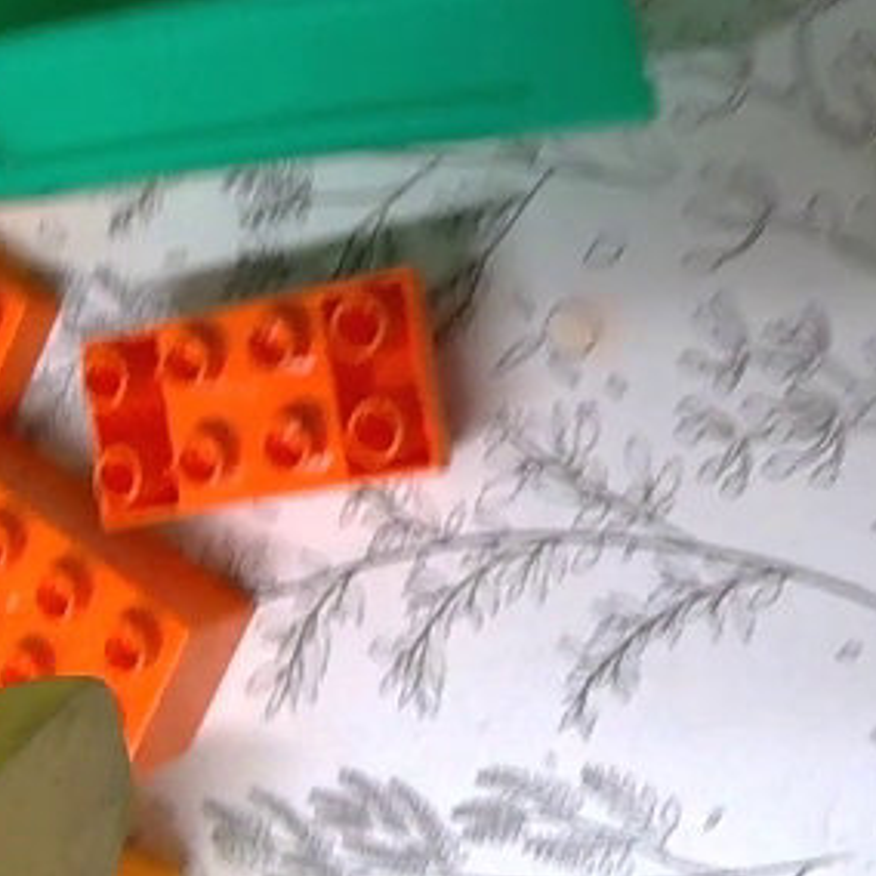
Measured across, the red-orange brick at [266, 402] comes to 31 mm.
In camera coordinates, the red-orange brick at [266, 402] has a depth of 191 mm.
